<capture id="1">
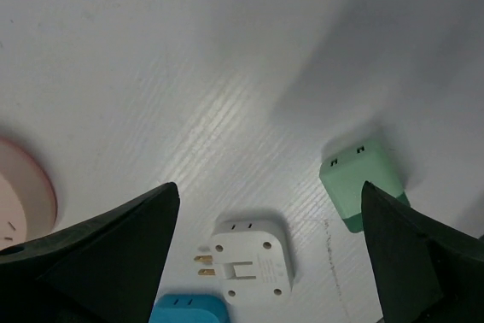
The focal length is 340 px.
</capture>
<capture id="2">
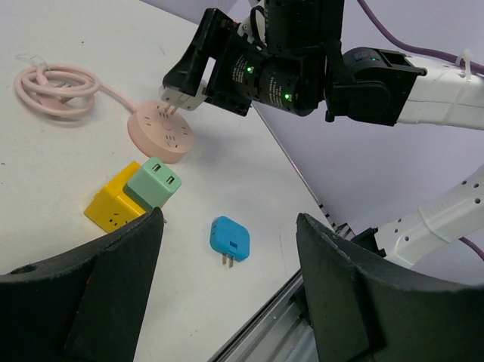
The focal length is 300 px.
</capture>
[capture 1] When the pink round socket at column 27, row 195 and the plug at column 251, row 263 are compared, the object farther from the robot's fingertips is the pink round socket.
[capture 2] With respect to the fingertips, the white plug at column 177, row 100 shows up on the left side of the frame.
